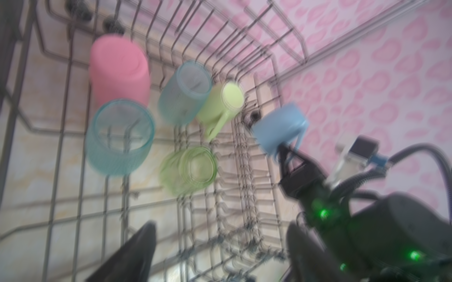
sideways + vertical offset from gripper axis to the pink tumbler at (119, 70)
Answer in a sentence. The lateral and vertical move bringing the gripper in line with the pink tumbler at (119, 70) is 114 millimetres left and 74 millimetres up.
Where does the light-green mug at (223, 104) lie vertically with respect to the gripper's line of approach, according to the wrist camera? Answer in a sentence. The TCP, moving up or down in the tool frame to center on the light-green mug at (223, 104), needs to go 12 millimetres up.
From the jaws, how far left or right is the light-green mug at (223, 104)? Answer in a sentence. The off-center distance of the light-green mug at (223, 104) from the gripper centerline is 11 millimetres right.
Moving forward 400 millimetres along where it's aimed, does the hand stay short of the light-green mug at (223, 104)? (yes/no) No.
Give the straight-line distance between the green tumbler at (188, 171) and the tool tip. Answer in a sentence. The separation between the fingertips and the green tumbler at (188, 171) measures 147 millimetres.
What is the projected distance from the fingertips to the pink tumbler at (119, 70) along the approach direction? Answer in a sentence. Ignoring sideways offset, the pink tumbler at (119, 70) is ahead of the fingertips along the gripper's pointing direction by 138 millimetres.
